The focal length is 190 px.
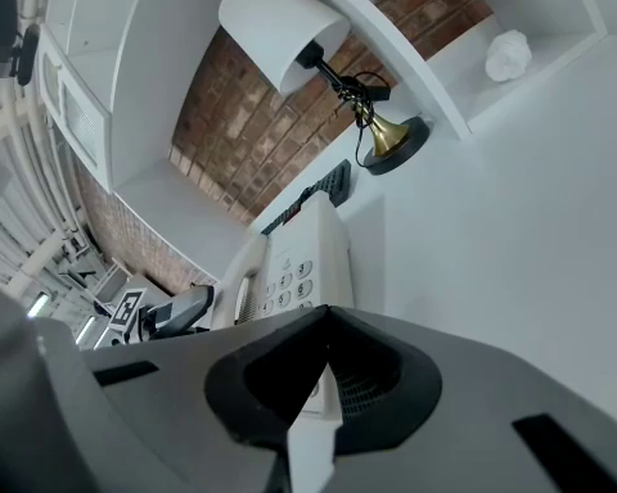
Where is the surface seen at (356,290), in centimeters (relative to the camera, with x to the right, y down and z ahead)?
(4.8, 4.6, 19.5)

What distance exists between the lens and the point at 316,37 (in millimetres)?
192

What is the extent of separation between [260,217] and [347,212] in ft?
1.463

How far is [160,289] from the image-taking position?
2.054 metres

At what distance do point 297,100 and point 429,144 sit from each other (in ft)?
1.274

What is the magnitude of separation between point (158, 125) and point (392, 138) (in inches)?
25.35

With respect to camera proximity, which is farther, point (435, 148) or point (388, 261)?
point (435, 148)

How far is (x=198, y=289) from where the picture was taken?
18.2 centimetres

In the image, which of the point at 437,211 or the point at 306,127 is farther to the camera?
the point at 306,127

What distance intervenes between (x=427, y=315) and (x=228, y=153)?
0.718 metres

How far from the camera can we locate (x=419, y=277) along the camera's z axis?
0.142 meters

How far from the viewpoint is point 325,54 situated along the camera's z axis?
0.241 metres

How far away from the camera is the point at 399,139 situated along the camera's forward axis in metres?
0.249

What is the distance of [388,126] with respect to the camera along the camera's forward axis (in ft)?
0.839

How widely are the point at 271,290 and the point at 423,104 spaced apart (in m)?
0.347

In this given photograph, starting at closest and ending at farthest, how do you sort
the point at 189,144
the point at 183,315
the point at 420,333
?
the point at 420,333 → the point at 183,315 → the point at 189,144

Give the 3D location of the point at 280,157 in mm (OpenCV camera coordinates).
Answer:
(-93, -280, 574)

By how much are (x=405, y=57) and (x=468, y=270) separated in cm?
20.7

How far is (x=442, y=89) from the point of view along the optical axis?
132mm

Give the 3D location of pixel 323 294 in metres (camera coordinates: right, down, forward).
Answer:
(0.011, 0.036, 0.145)

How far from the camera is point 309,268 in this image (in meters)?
0.167

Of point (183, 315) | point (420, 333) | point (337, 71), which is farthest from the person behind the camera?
point (337, 71)

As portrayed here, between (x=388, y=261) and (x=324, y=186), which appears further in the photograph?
(x=324, y=186)
